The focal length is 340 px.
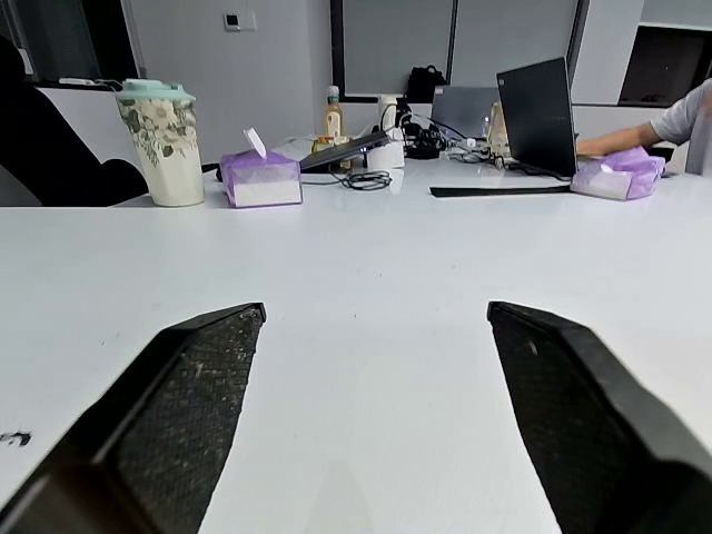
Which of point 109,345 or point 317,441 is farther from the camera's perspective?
point 109,345

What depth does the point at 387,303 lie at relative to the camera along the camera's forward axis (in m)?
0.266

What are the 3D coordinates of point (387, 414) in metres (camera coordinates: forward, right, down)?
(0.166, 0.011, 0.062)

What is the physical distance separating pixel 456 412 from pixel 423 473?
0.039m

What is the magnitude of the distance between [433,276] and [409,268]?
2.6 cm

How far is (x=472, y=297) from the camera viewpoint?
0.276 meters

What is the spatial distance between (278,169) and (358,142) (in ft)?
1.030

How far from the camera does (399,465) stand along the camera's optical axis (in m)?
0.142

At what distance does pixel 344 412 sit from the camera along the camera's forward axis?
0.166 metres

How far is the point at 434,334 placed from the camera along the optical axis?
22.8cm

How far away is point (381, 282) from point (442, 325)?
80mm

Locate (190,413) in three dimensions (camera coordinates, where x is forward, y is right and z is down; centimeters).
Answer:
(6.4, -3.3, 2.4)

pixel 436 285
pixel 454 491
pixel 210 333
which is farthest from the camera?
pixel 436 285

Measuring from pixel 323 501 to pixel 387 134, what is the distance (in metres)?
0.739

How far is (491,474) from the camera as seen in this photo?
140 mm

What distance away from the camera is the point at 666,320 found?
251 mm

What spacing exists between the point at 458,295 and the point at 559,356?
21.8 cm

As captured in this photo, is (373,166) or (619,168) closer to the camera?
(619,168)

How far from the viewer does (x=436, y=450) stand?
0.149m

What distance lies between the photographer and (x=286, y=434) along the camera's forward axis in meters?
0.154

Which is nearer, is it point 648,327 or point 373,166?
point 648,327

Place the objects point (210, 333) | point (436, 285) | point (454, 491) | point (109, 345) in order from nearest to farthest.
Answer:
point (210, 333)
point (454, 491)
point (109, 345)
point (436, 285)

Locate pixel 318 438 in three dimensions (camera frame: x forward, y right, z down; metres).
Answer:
(0.152, -0.021, 0.068)
